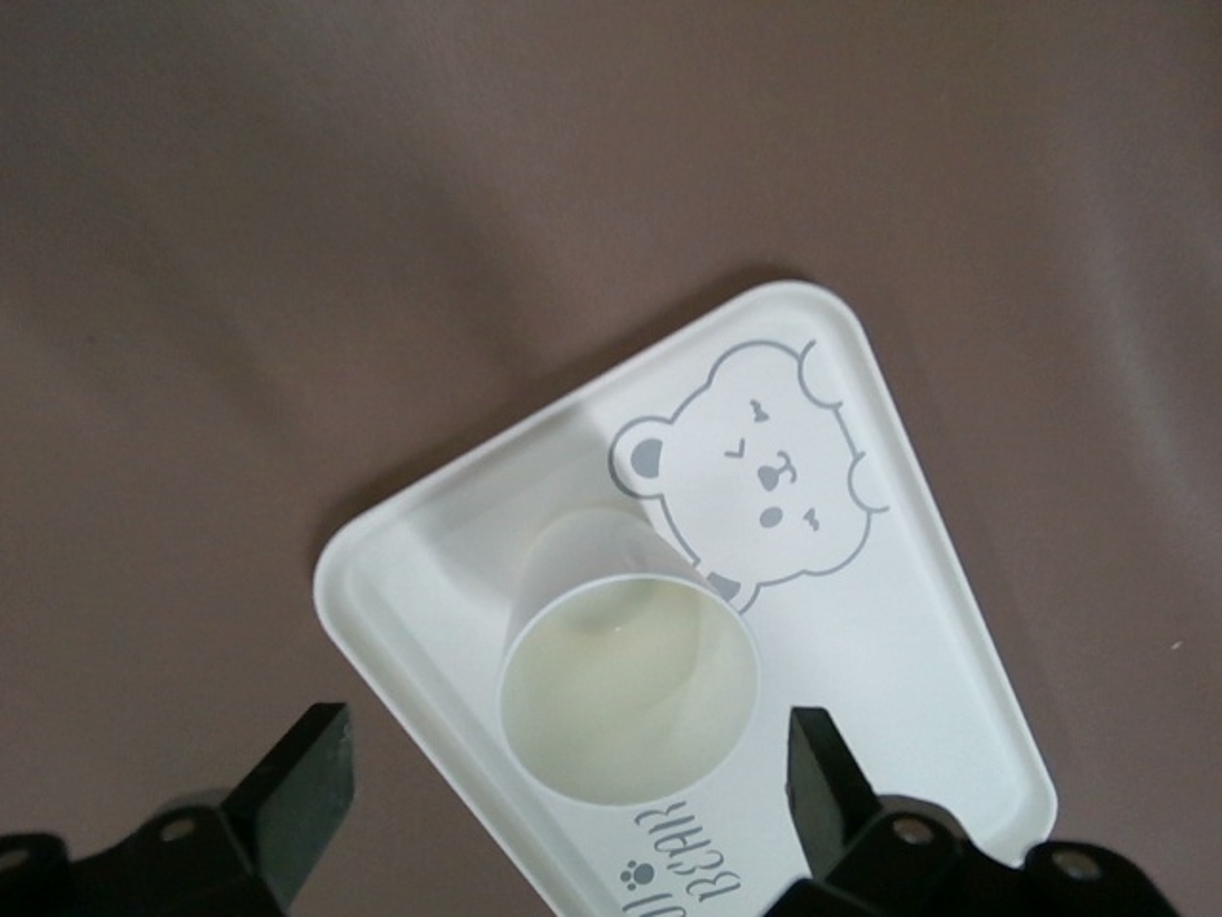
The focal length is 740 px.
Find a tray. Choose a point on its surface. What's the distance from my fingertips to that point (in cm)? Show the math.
Where the fingertips would meet: at (570, 746), depth ~ 16.4 cm
Tray: at (749, 434), depth ~ 27.8 cm
Forward = object depth - fingertip depth = 27.8 - 16.4 = 11.4 cm
Right of the fingertips ~ 6.0 cm
Down from the fingertips ~ -7.4 cm
Straight-line distance = sqrt(forward**2 + right**2 + down**2) = sqrt(11.4**2 + 6.0**2 + (-7.4)**2) = 14.9 cm
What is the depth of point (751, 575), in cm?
29.5
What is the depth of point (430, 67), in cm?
23.2
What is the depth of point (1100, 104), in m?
0.269
